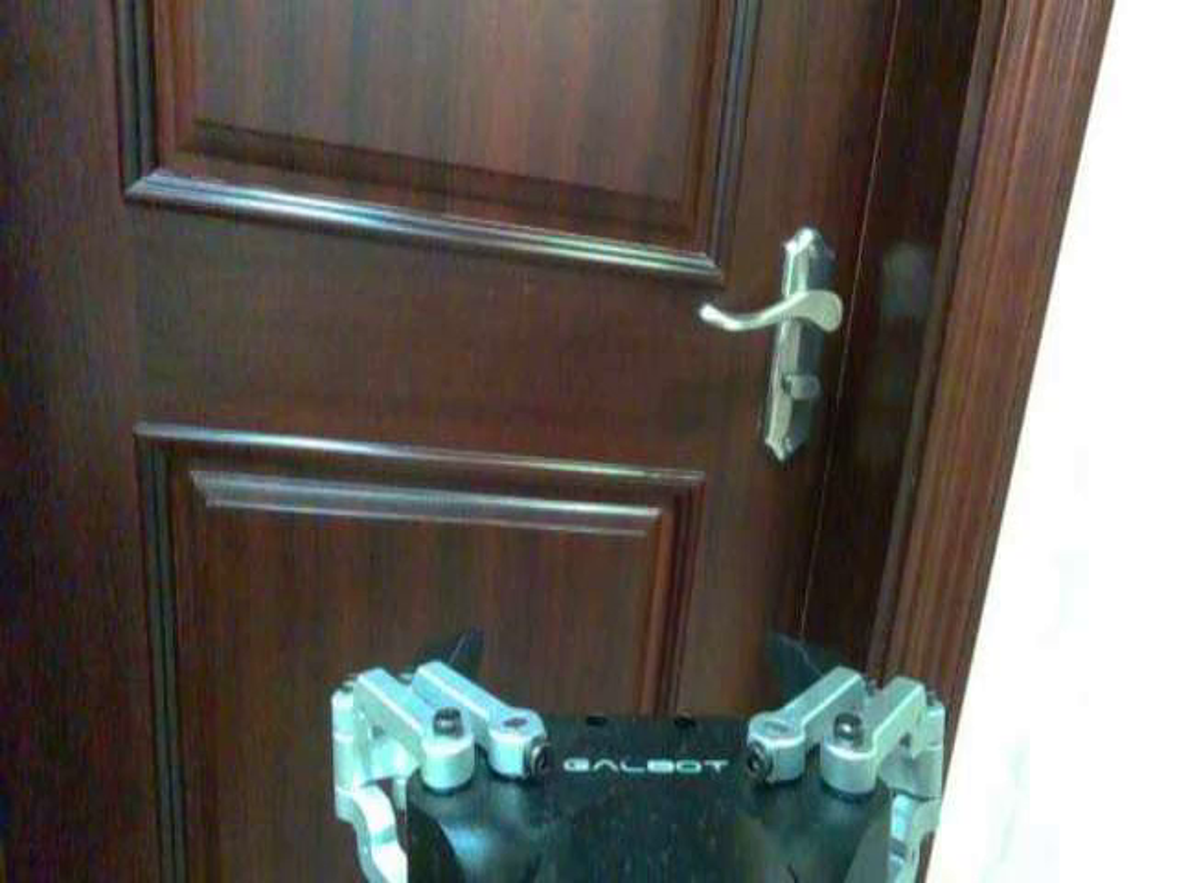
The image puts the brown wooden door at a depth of 45.6 cm.
